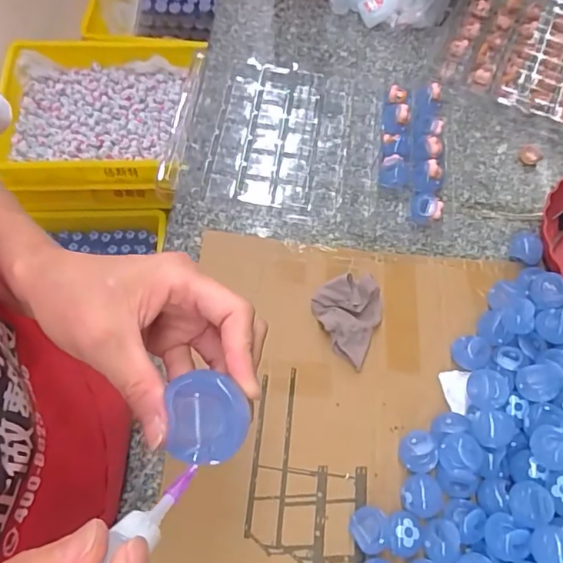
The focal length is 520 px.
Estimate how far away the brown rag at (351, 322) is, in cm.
61.2
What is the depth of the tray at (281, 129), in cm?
75.2
